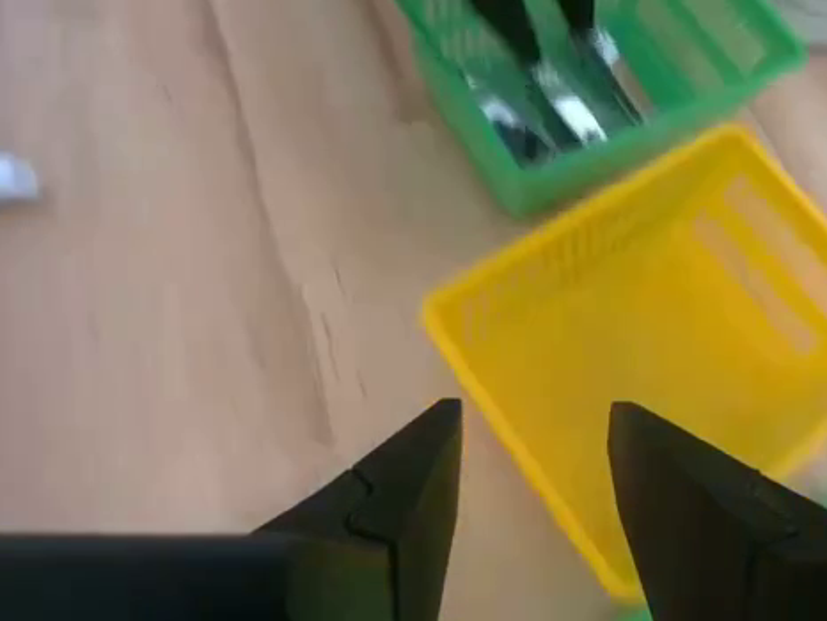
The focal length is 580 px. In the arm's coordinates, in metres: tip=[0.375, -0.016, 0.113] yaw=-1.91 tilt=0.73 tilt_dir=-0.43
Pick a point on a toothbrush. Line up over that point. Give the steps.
Toothbrush: pixel (570, 107)
Spot straight below the gripper: (490, 483)
Offset right in the image ≈ 0.037 m
Offset up in the image ≈ 0.180 m
Image right, in the arm's axes = (cos(yaw), sin(yaw)) = (cos(-1.91), sin(-1.91)) = (-0.333, -0.943)
Image up, in the arm's axes = (-sin(yaw), cos(yaw)) = (0.943, -0.333)
Move = offset right × image right + offset up × image up = 0.037 × (-0.333, -0.943) + 0.180 × (0.943, -0.333) = (0.157, -0.095) m
Target = tip + move = (0.375, -0.016) + (0.157, -0.095) = (0.532, -0.111) m
Length of the move = √(0.157² + (-0.095)²) = 0.184 m
Lined up to begin with (within 0.02 m)? 0.184 ≥ 0.02, so no
